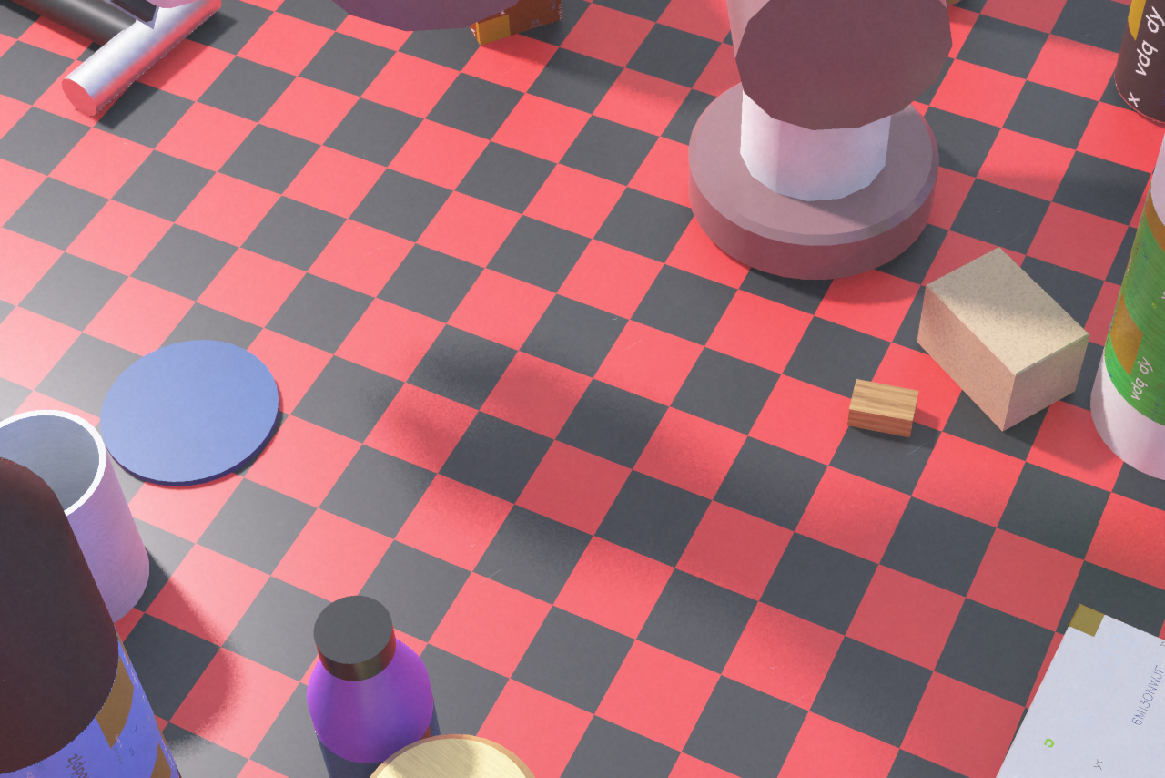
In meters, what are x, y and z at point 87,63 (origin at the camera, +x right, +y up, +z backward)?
(-0.288, 0.190, -1.114)

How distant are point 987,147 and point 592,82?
23.2 cm

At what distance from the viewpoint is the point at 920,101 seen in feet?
3.634

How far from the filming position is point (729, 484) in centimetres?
94.7

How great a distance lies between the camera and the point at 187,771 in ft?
2.824

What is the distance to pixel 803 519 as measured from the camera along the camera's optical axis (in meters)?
0.932

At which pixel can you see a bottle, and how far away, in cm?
(366, 689), 73.3 cm

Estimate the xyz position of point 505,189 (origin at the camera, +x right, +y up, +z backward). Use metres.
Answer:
(-0.043, 0.112, -1.076)

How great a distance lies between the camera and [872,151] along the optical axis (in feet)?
3.280

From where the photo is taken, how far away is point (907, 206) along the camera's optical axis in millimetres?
1010

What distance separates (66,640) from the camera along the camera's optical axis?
0.666 m

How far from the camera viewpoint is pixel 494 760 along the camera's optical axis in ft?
2.418

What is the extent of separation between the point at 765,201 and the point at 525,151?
15.6cm

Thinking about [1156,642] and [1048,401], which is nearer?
[1156,642]

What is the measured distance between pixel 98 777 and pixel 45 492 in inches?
4.97

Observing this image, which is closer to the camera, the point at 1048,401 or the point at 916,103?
the point at 1048,401

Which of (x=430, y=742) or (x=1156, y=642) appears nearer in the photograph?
(x=430, y=742)

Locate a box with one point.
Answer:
(1001, 338)

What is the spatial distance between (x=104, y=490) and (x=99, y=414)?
0.141 meters
